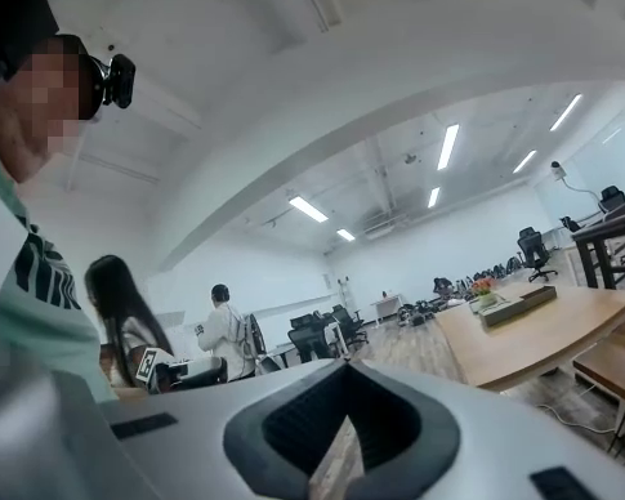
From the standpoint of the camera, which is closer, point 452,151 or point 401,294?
point 452,151

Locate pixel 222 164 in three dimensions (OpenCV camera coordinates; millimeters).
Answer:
(-789, -735, 1606)

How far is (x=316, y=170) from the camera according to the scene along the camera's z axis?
11.346 feet

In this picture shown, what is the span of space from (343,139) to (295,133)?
12.93 inches

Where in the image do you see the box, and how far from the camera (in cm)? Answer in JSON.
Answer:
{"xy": [517, 306], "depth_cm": 62.5}

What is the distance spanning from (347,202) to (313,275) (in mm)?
2320

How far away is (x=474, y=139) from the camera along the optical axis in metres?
3.424

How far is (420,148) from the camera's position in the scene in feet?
11.521

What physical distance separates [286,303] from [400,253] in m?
3.883

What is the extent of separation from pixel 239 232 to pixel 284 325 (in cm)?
207.8

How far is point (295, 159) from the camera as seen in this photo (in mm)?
1286

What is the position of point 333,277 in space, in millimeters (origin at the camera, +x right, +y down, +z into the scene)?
(698, 955, 6644)

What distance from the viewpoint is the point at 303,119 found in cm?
125.7

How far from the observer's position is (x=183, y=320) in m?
2.244

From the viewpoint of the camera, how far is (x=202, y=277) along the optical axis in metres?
2.824

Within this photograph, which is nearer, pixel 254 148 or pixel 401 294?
pixel 254 148

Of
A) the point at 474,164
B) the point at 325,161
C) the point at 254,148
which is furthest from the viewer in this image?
the point at 474,164

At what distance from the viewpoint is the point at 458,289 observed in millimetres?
4837
